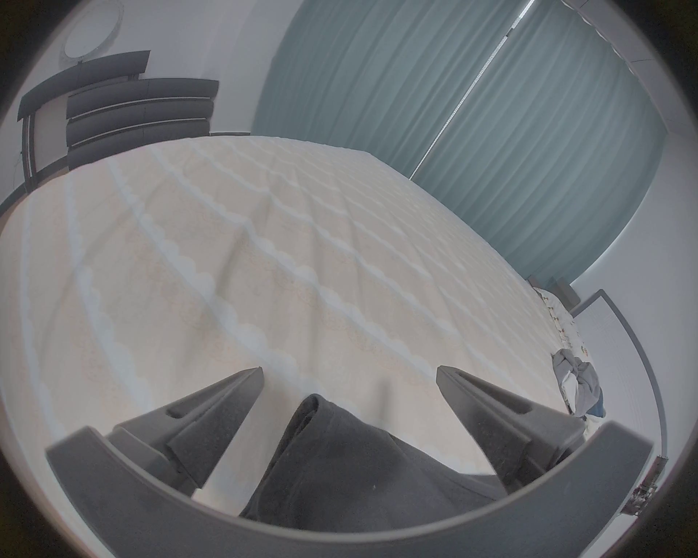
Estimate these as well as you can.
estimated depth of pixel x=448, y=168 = 113.4 cm
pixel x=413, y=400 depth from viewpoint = 14.1 cm
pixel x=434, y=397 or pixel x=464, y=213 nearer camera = pixel x=434, y=397
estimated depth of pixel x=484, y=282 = 42.1 cm
